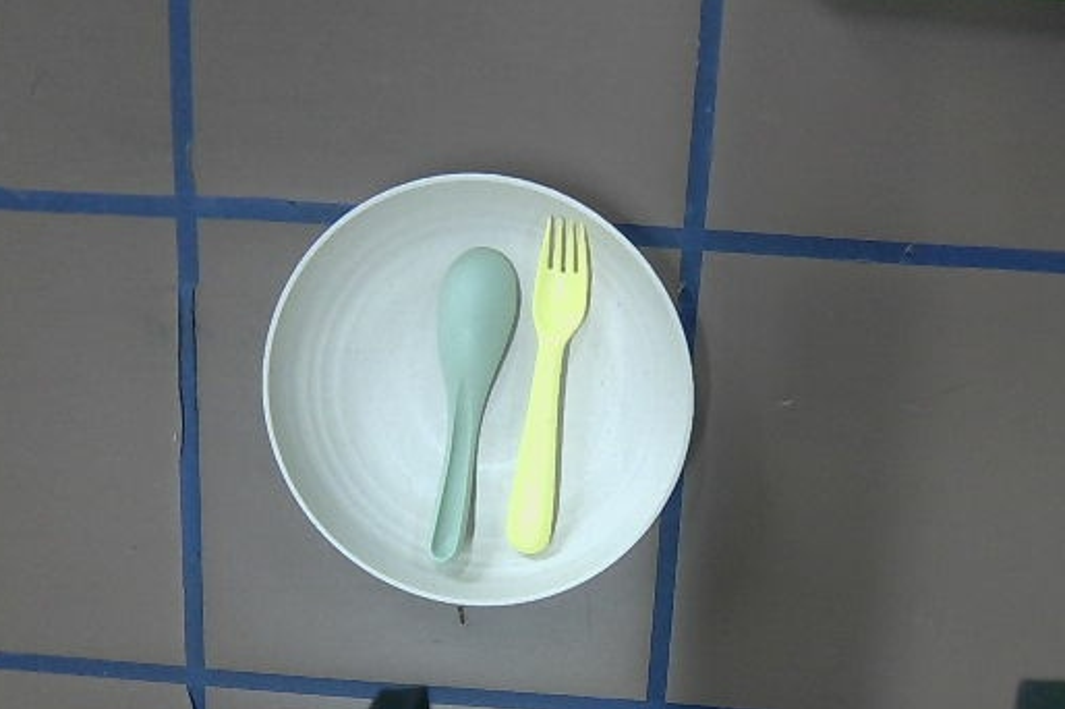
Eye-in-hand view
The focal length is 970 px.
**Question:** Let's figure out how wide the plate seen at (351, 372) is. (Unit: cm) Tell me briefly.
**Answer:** Side to side, the width of the plate seen at (351, 372) is about 19.6 cm.

